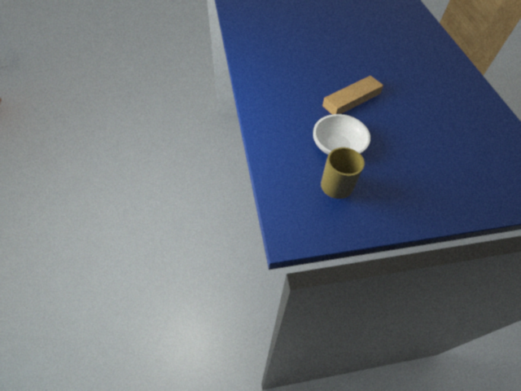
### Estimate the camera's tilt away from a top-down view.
about 34 deg

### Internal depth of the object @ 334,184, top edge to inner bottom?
about 3 in

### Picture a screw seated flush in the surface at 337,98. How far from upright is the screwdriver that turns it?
about 0 deg

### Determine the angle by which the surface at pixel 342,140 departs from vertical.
about 89 deg

